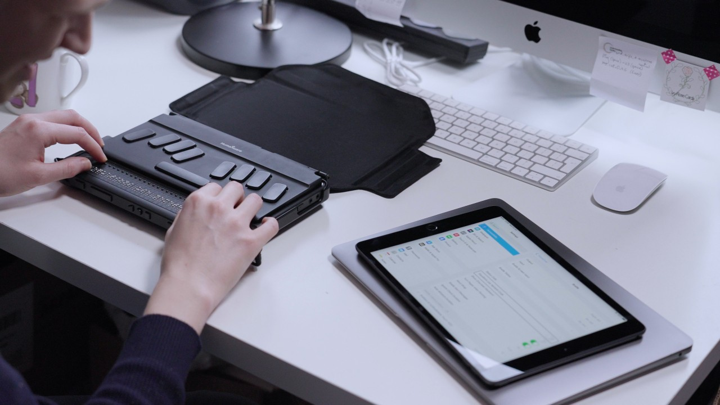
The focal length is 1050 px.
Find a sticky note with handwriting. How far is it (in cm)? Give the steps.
Position in the image: (622, 73)
Endpoints: (612, 38), (634, 108)
Apparent size = √((634 - 612)² + (108 - 38)²) = 73 px
Real size ≈ 8.6 cm
Depth = focal length · real size / apparent size = 1050 · 8.6 / 73 = 123.7 cm
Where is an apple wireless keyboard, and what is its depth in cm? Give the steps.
Position in the image: (503, 142)
Endpoints: (398, 89), (581, 169)
Apparent size = √((581 - 398)² + (169 - 89)²) = 200 px
Real size ≈ 23.3 cm
Depth = focal length · real size / apparent size = 1050 · 23.3 / 200 = 122.3 cm
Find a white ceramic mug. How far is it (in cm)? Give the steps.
Position in the image: (48, 84)
Endpoints: (10, 112), (84, 58)
Apparent size = √((84 - 10)² + (112 - 58)²) = 92 px
Real size ≈ 10.3 cm
Depth = focal length · real size / apparent size = 1050 · 10.3 / 92 = 117.6 cm
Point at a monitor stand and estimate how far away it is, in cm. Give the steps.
Position in the image: (535, 94)
Endpoints: (457, 91), (603, 102)
Apparent size = √((603 - 457)² + (102 - 91)²) = 146 px
Real size ≈ 18.9 cm
Depth = focal length · real size / apparent size = 1050 · 18.9 / 146 = 135.9 cm
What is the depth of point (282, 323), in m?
0.975
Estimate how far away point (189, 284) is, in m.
0.969
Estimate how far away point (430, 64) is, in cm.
142.5
